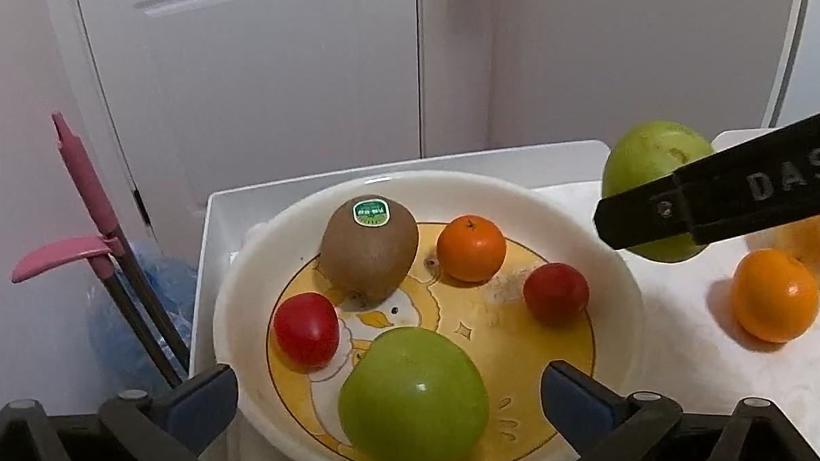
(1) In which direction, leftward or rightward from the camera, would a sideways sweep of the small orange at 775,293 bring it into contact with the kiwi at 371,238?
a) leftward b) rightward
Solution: a)
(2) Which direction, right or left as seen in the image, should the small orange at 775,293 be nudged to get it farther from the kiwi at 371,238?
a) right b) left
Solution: a)
